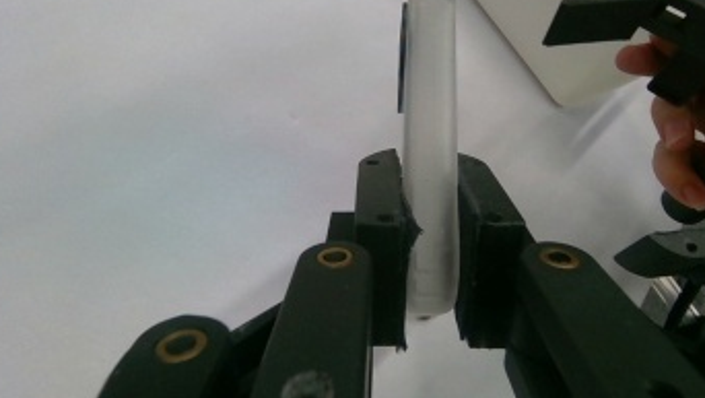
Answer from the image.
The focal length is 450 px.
What's the distance to pixel (118, 71) from the camera position, in cm?
It's about 22.0 cm away.
Length of the straight line joining pixel (504, 97) and pixel (192, 1), in cm?
About 21.5 cm apart.
How far away does pixel (691, 207) sit from the point where this was shot, in cm?
Approximately 21.0 cm.
checking depth order, pixel (425, 339) or pixel (130, 392) nearer the camera?
Pixel (130, 392), it seems.
Where along the depth axis is pixel (192, 1), counting from the camera, in cm?
About 24.6 cm.
Distance to pixel (504, 97) exceeds distance to pixel (114, 110) by how much, in cm?
Estimated 10.5 cm.
